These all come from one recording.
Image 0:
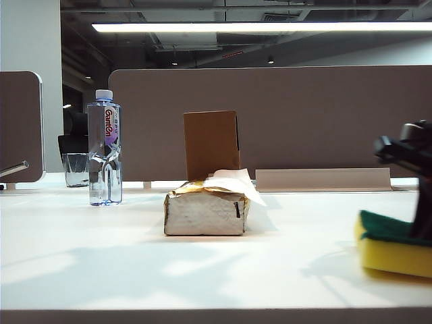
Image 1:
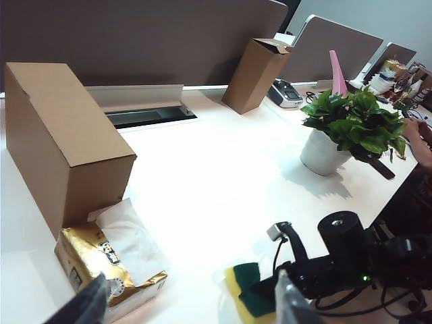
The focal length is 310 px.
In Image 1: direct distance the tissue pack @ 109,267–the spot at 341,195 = 774 mm
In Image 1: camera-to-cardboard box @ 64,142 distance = 392 mm
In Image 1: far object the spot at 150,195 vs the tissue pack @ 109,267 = The spot at 150,195
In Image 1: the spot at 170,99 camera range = 950 mm
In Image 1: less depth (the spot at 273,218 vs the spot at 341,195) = The spot at 273,218
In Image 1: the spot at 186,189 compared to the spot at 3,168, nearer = The spot at 3,168
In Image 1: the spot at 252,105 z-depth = 1140 mm
